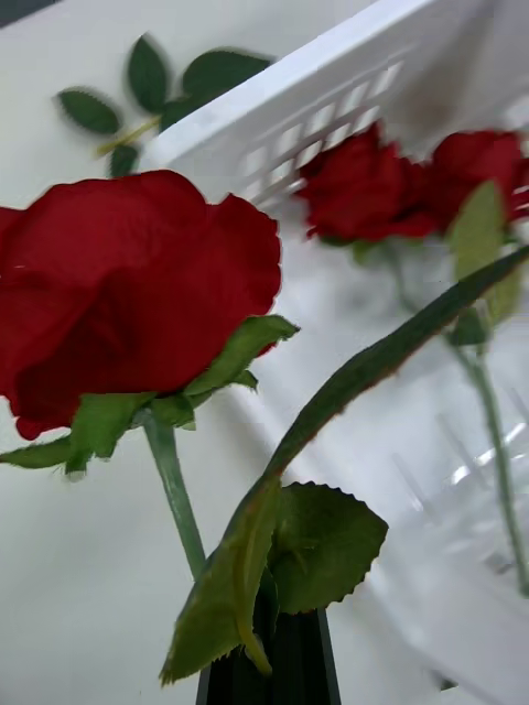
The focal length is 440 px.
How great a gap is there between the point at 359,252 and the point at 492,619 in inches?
10.51

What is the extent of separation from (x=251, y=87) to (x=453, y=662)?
0.356 m

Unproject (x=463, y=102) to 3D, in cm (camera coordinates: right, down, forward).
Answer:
(14.7, -18.1, 30.8)

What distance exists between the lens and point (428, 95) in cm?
30.4

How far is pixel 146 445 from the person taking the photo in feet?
1.046

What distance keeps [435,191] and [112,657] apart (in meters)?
0.396

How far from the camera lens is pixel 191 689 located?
322 mm

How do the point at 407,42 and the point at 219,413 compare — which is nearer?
the point at 407,42

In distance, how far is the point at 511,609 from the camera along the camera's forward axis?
282mm

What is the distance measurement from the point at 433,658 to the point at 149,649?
0.200 meters

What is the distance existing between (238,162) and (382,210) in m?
0.096

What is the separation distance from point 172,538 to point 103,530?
51 millimetres

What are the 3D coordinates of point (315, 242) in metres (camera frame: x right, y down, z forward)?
(0.042, -0.083, 0.323)

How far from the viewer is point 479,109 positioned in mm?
305

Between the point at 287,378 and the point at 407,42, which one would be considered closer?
the point at 407,42

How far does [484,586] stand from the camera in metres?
0.306

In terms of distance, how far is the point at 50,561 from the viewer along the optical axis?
311 mm

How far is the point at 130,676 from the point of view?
316mm

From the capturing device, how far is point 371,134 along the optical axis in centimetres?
26.5

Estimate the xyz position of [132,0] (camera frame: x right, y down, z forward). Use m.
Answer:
(-0.094, -0.265, 0.321)
